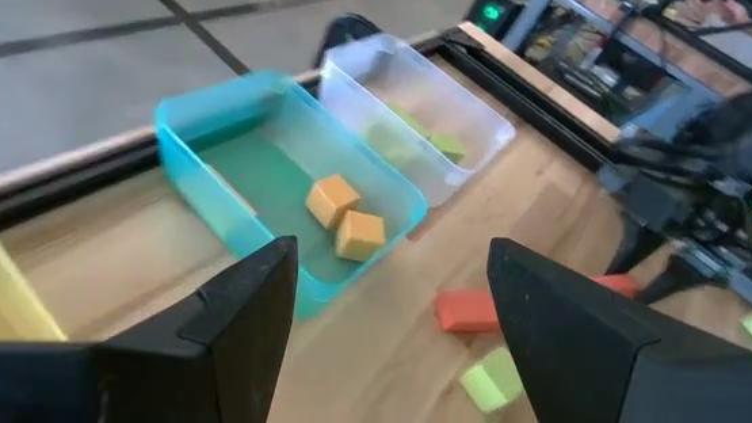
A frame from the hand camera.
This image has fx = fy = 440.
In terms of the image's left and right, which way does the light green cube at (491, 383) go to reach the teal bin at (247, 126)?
left
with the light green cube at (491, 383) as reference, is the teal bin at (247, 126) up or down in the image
up
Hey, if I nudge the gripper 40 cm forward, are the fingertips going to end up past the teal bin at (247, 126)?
yes
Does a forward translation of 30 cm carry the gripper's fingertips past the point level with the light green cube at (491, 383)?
yes
